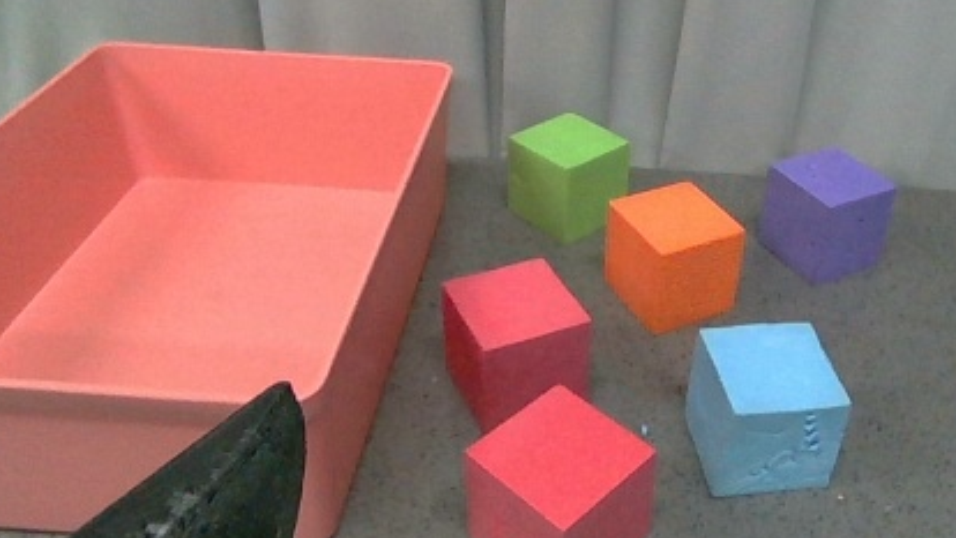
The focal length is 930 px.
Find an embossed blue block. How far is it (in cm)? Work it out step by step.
Pixel: (765, 398)
Endpoints: (760, 323), (776, 491)
Apparent span = sqrt((776 - 760)**2 + (491 - 323)**2) = 169 px
True span ~ 8.3 cm
Depth = focal length * true span / apparent span = 930 * 8.3 / 169 = 45.7 cm
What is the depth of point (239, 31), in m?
0.70
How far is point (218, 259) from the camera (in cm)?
59.0
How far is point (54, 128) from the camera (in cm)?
56.2
